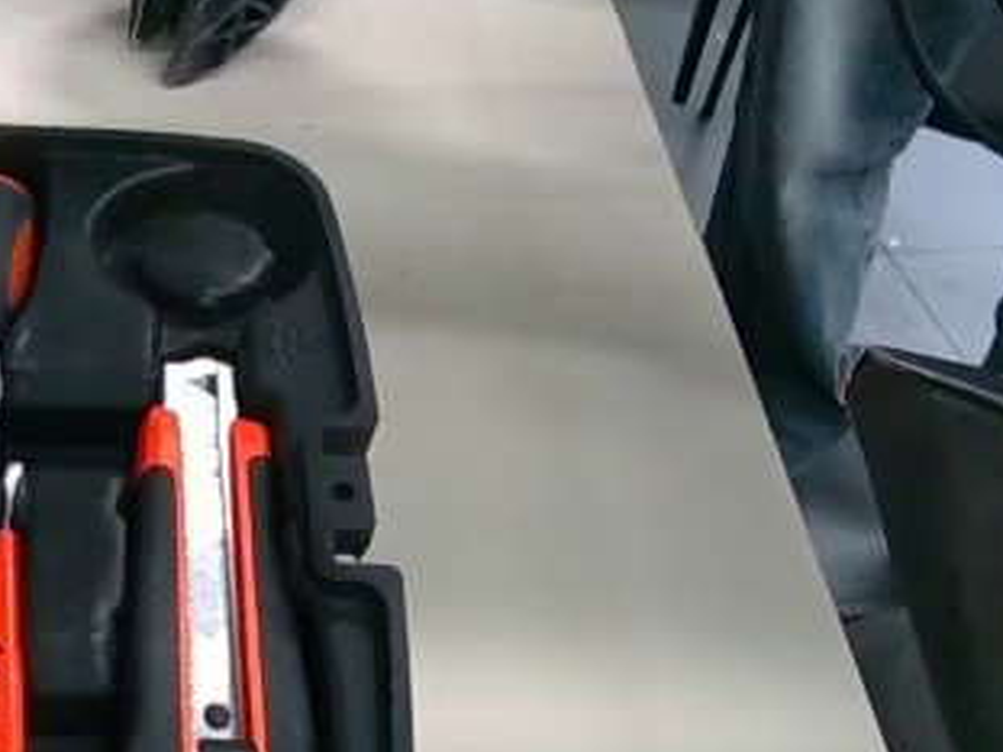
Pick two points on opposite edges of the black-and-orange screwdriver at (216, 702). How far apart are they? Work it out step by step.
Physical size ≈ 3.4 cm
Edge pixels: (131, 696), (311, 710)
Size in the image = √((311 − 131)² + (710 − 696)²) = 181 px
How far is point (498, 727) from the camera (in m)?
0.263
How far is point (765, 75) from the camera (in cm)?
85.1
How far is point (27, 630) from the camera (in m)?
0.245
